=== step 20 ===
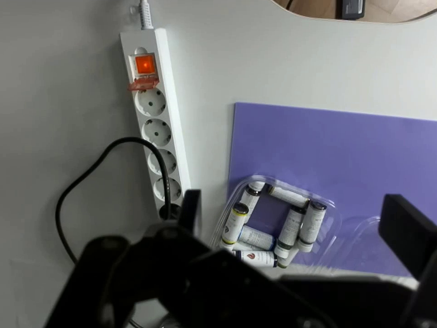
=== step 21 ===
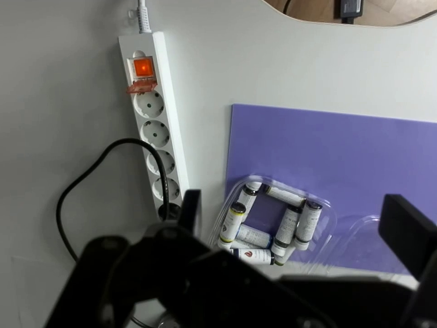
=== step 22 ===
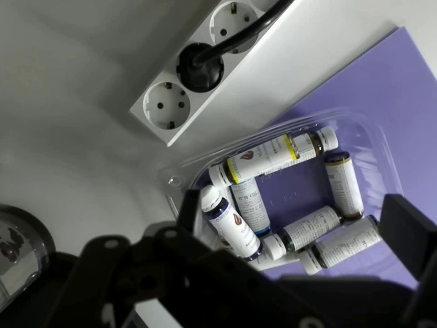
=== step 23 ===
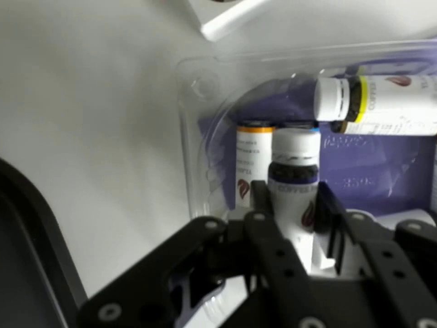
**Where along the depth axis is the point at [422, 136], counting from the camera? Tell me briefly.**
Close to 19.9 centimetres.

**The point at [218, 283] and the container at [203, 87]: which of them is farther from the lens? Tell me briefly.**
the container at [203, 87]

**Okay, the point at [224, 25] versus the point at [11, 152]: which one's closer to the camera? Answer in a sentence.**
That's the point at [224, 25].

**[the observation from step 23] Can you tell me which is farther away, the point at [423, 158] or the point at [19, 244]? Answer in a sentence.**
The point at [19, 244] is farther.

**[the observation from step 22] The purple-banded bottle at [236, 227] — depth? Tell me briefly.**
Approximately 29.3 centimetres.

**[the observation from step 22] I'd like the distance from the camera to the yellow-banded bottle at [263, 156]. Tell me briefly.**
Approximately 27.8 centimetres.

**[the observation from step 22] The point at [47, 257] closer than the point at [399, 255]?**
No

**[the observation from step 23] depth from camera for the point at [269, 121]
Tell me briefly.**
Somewhere near 18.8 centimetres.

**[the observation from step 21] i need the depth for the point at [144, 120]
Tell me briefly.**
Roughly 44.9 centimetres.

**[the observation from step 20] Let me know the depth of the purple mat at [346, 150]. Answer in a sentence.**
That's 46.2 centimetres.

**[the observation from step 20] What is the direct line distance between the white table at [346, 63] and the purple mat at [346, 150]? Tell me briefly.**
Around 11.8 centimetres, point to point.

